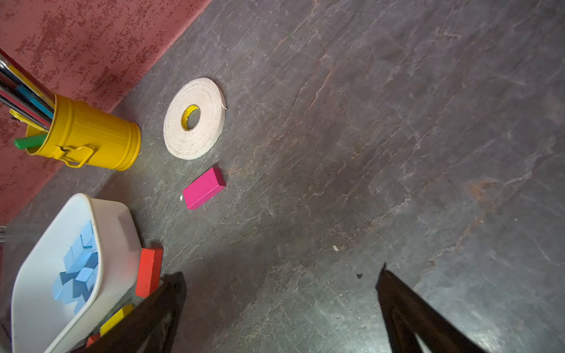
1. sideways offset the red block near [151, 255] vs gripper
Report lengths in inches. Round it. Format: JSON Count left as positive.
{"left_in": 7}
2. How far are the tips of the gripper jaws from the blue block near [87, 233], in inches? Round it. Format: JSON
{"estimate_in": 16}
3. How much does the wrist need to advance for the fingertips to be even with the red block near [151, 255], in inches? Round it. Format: JSON
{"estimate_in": 6}
